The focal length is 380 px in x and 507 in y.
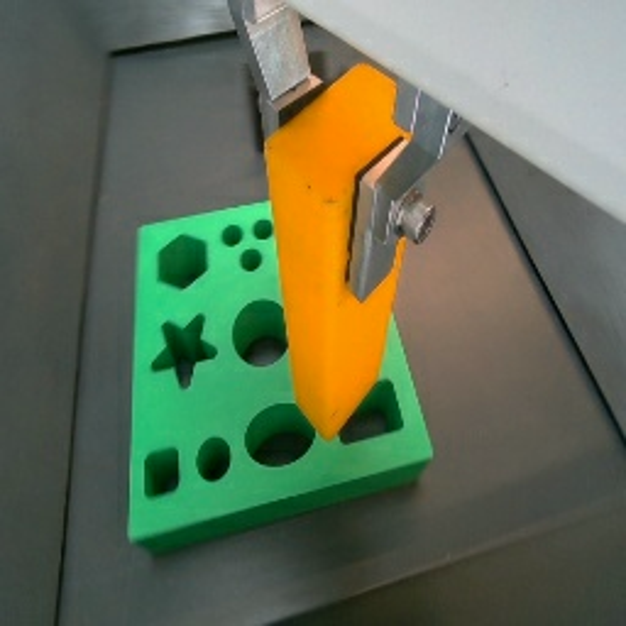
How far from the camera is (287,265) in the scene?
14.8cm

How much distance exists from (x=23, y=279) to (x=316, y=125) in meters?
0.367

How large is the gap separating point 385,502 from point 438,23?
0.307 metres

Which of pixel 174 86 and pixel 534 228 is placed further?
pixel 174 86

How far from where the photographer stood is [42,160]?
43.1 cm

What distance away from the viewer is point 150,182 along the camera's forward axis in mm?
490

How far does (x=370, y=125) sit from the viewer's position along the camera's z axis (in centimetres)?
12.3

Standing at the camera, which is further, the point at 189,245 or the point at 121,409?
the point at 189,245

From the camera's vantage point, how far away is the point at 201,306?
0.351m

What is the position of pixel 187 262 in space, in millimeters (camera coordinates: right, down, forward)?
(-127, -42, 411)

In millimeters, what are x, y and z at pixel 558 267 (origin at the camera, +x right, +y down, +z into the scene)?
(273, -39, 410)

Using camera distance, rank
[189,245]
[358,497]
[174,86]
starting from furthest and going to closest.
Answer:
1. [174,86]
2. [189,245]
3. [358,497]

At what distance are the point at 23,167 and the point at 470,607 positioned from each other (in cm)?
51.0

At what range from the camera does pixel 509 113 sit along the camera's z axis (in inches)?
2.63

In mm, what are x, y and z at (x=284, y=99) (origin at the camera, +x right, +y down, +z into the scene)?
(-7, -52, 122)

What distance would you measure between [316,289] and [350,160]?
0.038 m

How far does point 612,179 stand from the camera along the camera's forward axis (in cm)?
6.1

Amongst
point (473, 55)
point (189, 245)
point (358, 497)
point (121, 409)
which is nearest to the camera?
point (473, 55)

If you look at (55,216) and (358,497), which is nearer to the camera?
(358,497)

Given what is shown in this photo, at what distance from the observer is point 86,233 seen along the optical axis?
441 mm

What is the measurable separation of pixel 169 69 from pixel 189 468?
0.499 meters

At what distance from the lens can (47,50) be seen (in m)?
0.497

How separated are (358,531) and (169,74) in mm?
558
